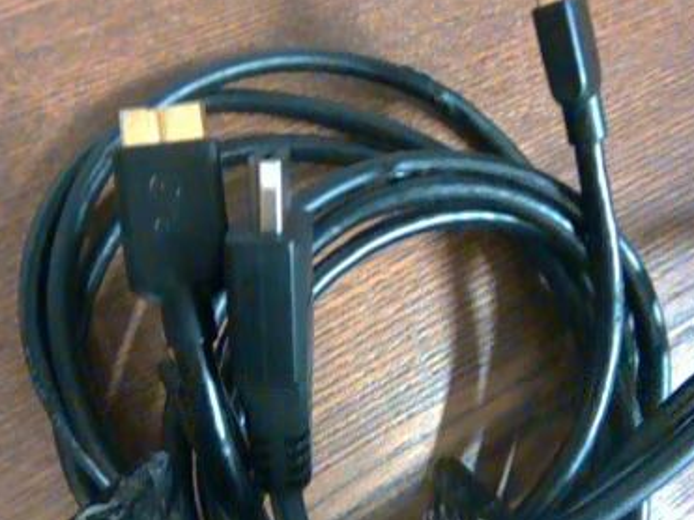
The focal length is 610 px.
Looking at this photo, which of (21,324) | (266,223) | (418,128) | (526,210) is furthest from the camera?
(418,128)

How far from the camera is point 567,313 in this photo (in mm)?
150

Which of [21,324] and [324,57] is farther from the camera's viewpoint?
[324,57]

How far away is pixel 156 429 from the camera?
127mm

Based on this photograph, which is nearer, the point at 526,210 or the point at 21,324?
the point at 21,324

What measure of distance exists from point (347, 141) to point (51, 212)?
69mm

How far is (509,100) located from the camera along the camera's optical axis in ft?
0.547

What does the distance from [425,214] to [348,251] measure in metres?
0.019

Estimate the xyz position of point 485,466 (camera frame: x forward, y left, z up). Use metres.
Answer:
(0.143, -0.032, -0.049)

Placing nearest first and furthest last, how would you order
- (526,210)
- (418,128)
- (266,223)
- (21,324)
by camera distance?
(266,223) < (21,324) < (526,210) < (418,128)

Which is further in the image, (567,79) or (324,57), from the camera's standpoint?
(324,57)

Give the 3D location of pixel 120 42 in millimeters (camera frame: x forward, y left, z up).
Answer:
(144, 54, 52)

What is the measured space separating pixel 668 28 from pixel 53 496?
206mm

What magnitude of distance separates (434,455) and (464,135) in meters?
0.081

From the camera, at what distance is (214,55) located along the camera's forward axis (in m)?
0.149

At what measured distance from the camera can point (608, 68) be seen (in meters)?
0.177

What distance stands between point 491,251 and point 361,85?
0.054 metres

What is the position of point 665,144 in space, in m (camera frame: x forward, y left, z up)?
(0.176, -0.090, 0.033)

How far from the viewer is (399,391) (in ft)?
0.467

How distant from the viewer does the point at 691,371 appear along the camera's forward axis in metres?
0.163

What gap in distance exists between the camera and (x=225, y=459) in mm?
93

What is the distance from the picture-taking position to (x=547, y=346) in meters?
0.154
